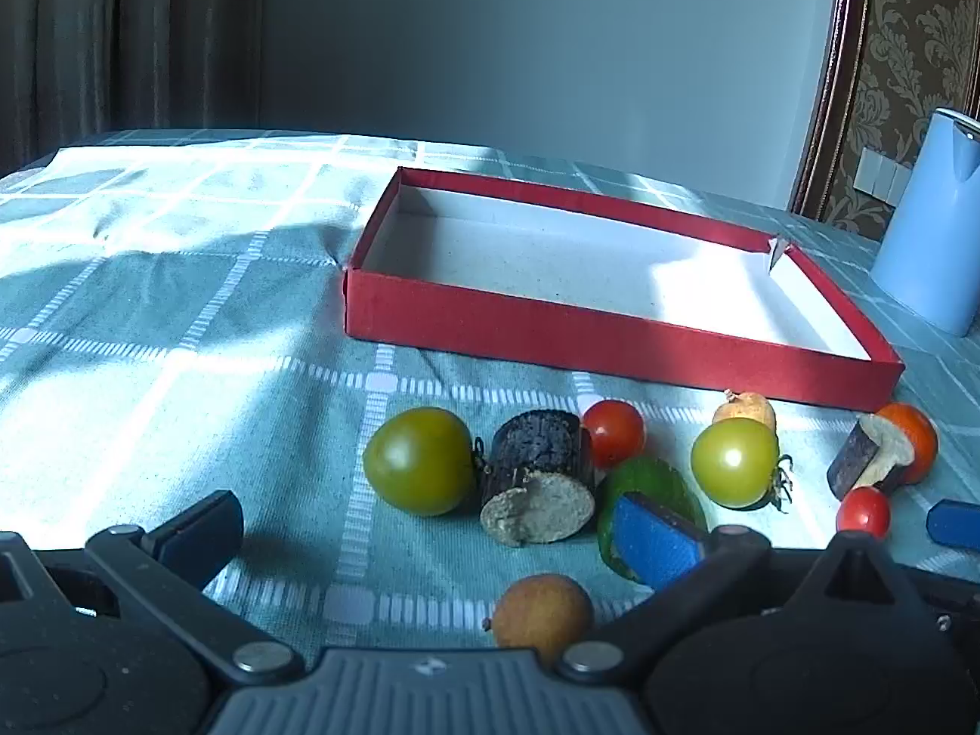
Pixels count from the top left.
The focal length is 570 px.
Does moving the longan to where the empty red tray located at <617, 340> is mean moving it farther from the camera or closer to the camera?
farther
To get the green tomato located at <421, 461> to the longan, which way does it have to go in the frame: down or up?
down
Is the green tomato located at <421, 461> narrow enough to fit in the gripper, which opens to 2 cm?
Nope
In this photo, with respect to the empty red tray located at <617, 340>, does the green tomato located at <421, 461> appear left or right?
left
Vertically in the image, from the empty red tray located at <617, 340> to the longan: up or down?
down
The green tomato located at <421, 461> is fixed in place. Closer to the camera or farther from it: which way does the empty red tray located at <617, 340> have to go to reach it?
closer
